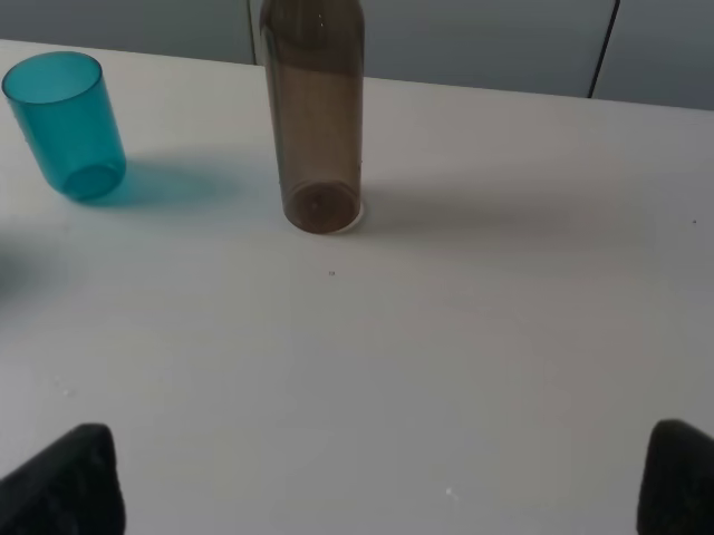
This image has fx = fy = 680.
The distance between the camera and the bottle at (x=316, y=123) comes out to 44 cm.
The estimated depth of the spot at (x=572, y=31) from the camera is 70 cm.
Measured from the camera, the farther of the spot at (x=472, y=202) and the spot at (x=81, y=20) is the spot at (x=81, y=20).
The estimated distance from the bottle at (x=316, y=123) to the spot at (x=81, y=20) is 52 cm.
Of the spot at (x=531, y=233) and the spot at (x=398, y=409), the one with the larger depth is the spot at (x=531, y=233).
